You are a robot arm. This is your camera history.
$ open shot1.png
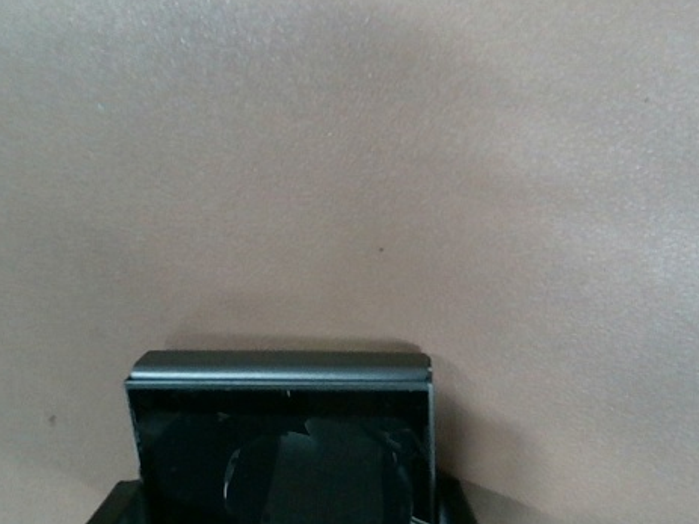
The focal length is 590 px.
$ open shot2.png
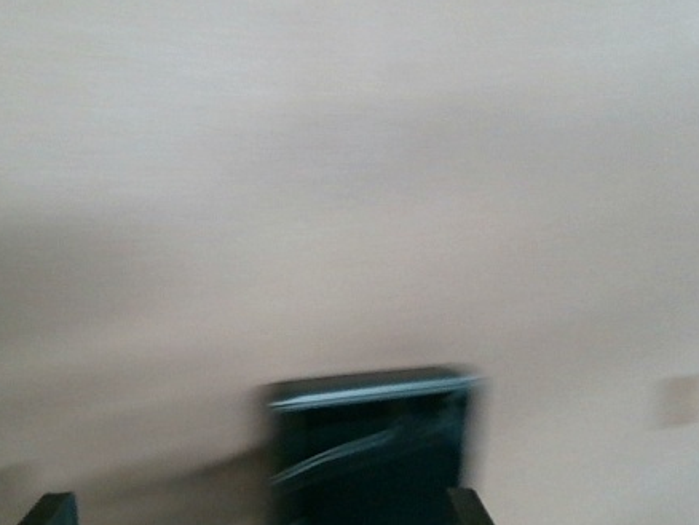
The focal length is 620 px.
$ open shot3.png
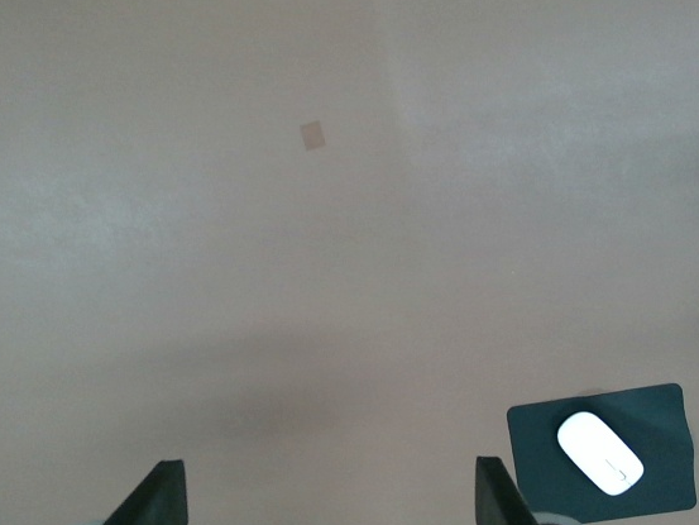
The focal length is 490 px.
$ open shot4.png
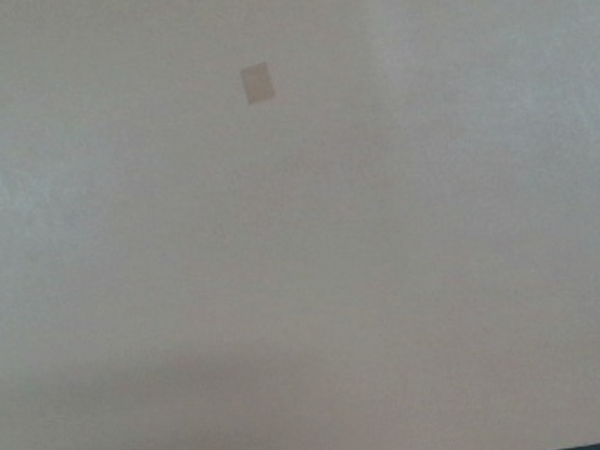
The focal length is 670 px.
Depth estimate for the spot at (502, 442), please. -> 565 millimetres from the camera.
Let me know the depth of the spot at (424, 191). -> Around 568 millimetres.
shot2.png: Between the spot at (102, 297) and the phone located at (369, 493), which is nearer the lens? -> The spot at (102, 297) is closer to the camera.
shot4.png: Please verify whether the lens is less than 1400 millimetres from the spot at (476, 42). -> yes
